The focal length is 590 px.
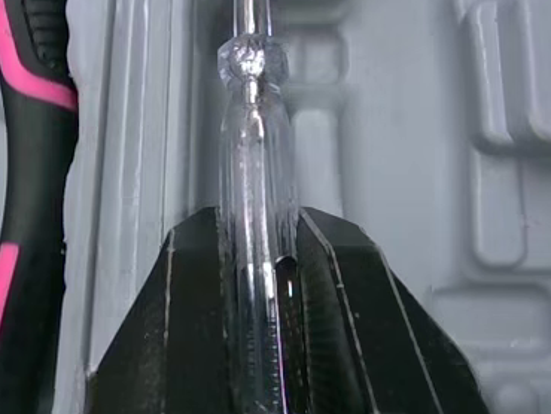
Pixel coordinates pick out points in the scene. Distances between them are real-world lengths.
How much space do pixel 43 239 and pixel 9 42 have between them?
3.7cm

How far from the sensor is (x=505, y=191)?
117 millimetres

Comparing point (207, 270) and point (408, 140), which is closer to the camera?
point (207, 270)

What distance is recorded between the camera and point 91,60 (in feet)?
0.325

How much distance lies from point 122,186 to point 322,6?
0.061 m

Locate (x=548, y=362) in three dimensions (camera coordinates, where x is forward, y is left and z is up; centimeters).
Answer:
(11.3, -5.2, -2.9)

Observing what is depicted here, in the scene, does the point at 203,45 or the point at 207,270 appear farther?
the point at 203,45

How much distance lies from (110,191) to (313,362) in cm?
4.3

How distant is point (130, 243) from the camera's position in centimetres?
9.3

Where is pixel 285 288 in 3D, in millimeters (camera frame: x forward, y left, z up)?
(88, -1, -12)

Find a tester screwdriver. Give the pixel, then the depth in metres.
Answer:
(253, 122), 0.099 metres

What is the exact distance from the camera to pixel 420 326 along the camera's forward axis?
0.067 metres

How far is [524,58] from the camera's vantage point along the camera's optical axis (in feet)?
0.355

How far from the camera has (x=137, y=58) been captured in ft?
0.328

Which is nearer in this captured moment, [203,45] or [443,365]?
[443,365]

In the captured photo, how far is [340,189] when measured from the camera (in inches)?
4.68

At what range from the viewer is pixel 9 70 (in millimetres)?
102

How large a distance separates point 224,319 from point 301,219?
32 mm
